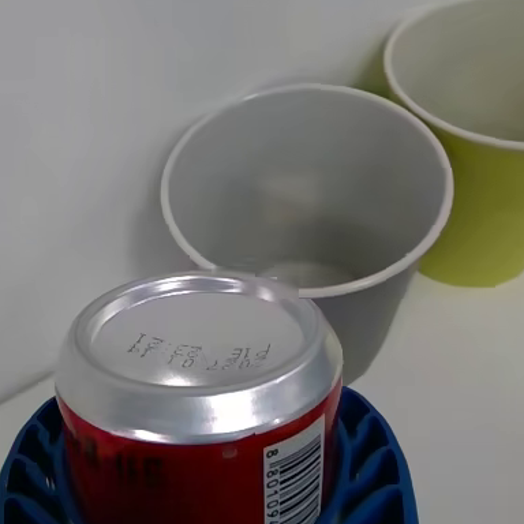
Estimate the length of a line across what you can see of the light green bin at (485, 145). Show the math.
Physical span ≈ 28.4 cm
Edge pixels: (460, 0), (460, 287)
Apparent span = 287 − 0 = 287 px
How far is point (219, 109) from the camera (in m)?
0.452
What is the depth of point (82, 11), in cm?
35.0
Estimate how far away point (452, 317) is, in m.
0.551
